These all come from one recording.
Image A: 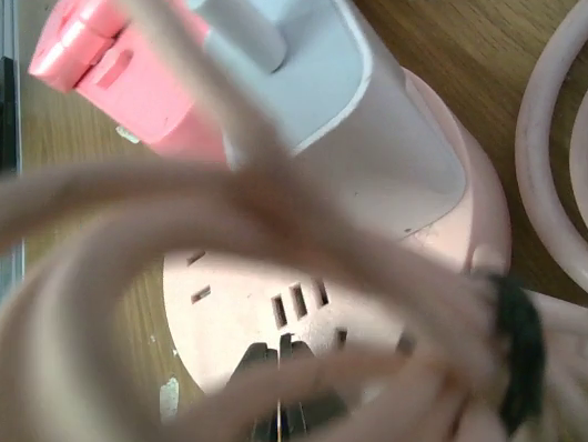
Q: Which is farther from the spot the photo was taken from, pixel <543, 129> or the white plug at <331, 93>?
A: pixel <543, 129>
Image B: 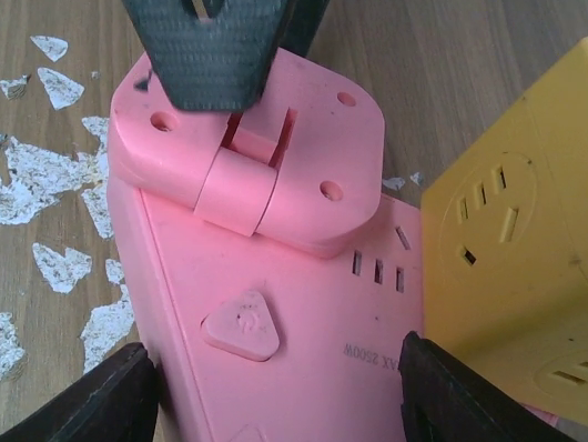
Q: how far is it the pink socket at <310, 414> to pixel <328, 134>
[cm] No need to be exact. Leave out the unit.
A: 6
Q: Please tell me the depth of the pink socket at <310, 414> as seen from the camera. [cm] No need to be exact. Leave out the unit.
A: 9
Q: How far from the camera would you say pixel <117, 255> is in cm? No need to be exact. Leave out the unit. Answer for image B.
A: 13
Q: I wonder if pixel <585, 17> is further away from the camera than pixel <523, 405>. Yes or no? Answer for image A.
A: Yes.
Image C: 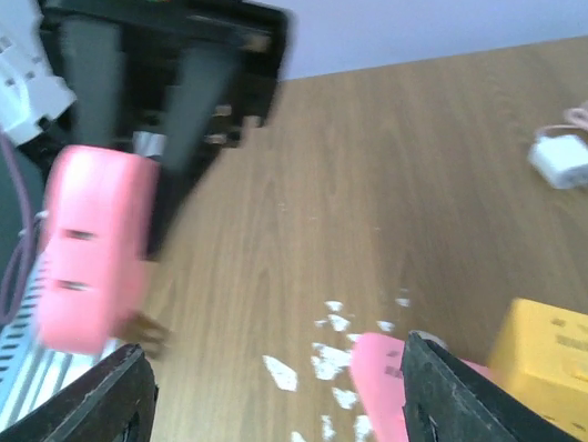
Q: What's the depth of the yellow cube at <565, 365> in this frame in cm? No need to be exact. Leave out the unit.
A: 23
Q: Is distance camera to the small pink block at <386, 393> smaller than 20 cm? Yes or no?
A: No.
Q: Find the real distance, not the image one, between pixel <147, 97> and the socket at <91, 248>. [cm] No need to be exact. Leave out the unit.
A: 11
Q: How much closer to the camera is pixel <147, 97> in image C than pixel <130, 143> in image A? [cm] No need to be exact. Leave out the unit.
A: 5
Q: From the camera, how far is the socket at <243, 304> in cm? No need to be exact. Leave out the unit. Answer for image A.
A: 11
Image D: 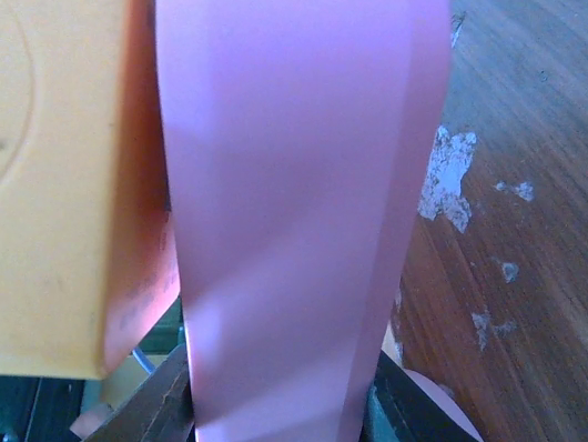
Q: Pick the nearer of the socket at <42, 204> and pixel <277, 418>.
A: socket at <42, 204>
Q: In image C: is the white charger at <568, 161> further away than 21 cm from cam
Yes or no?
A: Yes.
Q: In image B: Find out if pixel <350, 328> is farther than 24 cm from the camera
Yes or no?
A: No.
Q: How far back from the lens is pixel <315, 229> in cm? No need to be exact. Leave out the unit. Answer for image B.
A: 10
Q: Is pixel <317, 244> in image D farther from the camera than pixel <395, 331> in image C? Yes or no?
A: No.
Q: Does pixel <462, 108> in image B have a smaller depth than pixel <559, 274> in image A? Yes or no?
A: No.
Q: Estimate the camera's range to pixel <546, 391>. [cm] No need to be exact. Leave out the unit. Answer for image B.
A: 9
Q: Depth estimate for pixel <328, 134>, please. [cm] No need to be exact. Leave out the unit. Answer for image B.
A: 11
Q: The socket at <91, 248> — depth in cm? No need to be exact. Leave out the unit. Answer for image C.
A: 11
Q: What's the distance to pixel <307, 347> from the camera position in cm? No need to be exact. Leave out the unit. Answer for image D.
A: 6
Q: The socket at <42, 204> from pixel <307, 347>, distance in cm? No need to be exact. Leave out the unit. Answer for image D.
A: 4
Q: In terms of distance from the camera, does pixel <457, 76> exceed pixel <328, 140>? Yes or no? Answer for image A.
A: Yes.
